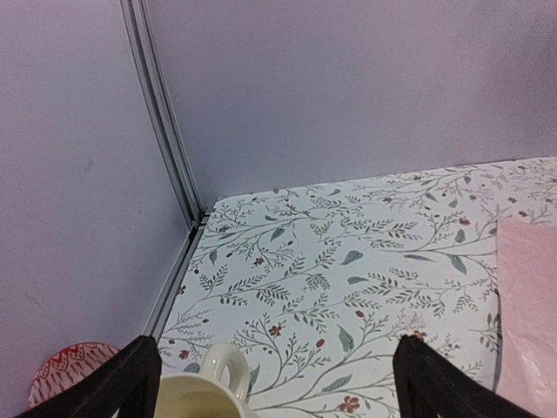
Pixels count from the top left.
Question: Find the real distance, not the image one, between the cream cup at 204,394 and the red patterned saucer at 70,370.
A. 141 mm B. 503 mm C. 75 mm D. 266 mm
Answer: A

Question: How far is it from pixel 83,179 over to pixel 502,37?
A. 336 mm B. 674 mm
Answer: B

Question: Does the red patterned saucer at 70,370 appear deeper in the image than the cream cup at 204,394?
A. No B. Yes
Answer: B

Question: Which is the far one, pixel 359,158 or pixel 83,179?
A. pixel 359,158 B. pixel 83,179
Answer: A

Question: Say the depth of pixel 528,215.
A. 672 mm B. 967 mm C. 468 mm D. 325 mm
Answer: D

